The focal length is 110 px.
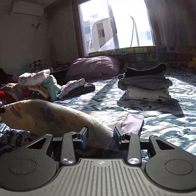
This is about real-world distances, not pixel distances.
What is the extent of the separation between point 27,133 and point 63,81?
139.4 cm

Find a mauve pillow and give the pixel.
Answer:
(94,68)

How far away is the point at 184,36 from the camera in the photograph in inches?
45.20

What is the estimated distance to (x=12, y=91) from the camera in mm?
565

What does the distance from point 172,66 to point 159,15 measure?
34.09 inches

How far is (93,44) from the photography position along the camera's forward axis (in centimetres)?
187.3

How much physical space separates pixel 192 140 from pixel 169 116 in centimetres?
12.8

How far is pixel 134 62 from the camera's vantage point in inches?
66.94

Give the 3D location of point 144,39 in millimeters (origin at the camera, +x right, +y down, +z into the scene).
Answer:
(746, -957, 1541)

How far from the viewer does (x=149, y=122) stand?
0.961ft

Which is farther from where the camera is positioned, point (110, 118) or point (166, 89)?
point (166, 89)

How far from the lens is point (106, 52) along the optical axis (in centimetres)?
179.9

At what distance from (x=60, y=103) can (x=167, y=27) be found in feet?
5.862

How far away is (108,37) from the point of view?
1.764 metres

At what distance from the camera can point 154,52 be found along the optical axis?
1.486 metres

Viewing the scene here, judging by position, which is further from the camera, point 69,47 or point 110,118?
point 69,47

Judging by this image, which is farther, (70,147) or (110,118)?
(110,118)

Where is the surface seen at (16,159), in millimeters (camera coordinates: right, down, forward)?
(-50, 36, 47)
